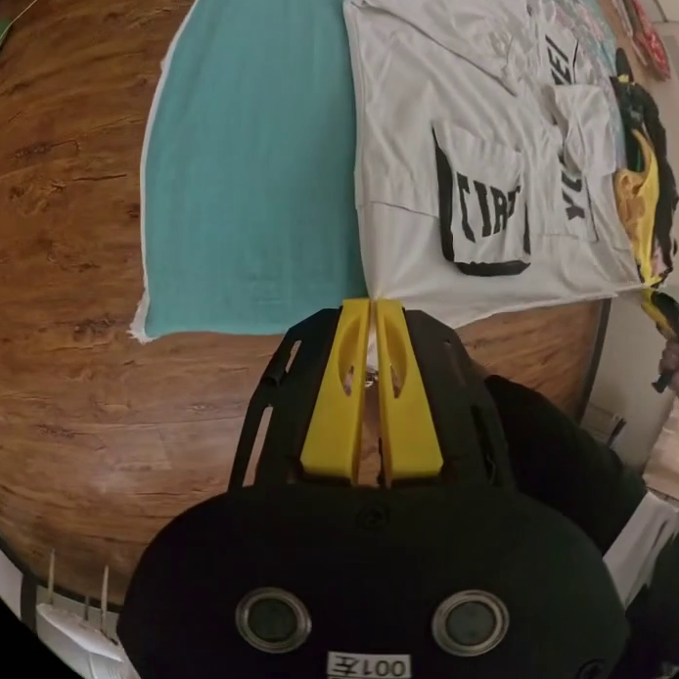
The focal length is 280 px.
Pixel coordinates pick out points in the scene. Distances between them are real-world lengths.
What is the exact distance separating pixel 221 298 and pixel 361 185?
15.0 cm

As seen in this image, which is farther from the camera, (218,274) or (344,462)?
(218,274)

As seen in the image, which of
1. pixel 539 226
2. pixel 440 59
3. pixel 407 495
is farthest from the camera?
pixel 539 226

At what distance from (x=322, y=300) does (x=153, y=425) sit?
88.2 centimetres

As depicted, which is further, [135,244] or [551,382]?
[551,382]

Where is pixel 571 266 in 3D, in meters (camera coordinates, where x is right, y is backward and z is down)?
(0.396, -0.352, -0.116)

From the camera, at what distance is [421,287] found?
0.844ft

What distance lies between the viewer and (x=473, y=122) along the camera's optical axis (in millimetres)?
223

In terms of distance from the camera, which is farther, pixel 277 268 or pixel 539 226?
pixel 539 226

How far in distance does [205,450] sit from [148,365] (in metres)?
0.348

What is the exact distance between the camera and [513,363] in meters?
1.368

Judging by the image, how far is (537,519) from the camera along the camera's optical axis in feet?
0.142

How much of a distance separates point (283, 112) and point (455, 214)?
19.2cm

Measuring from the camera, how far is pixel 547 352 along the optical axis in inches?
59.37

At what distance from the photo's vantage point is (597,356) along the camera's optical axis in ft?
6.015

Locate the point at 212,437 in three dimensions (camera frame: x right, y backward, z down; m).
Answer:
(-0.434, -0.869, 0.337)

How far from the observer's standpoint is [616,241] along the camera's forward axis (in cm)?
42.9

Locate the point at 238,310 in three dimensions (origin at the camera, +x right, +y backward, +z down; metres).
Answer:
(-0.084, -0.221, -0.022)

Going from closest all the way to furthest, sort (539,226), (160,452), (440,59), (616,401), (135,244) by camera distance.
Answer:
(440,59) < (539,226) < (135,244) < (160,452) < (616,401)

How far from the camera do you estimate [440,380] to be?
0.082 metres

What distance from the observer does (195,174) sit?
0.175m

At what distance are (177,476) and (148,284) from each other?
0.981 meters

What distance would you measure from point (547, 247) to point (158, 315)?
0.480 m
